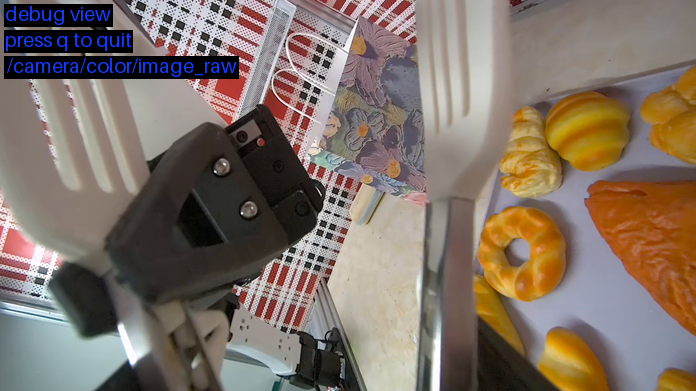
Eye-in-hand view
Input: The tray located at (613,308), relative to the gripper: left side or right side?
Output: right
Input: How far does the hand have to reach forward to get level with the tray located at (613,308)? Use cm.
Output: 10.7 centimeters
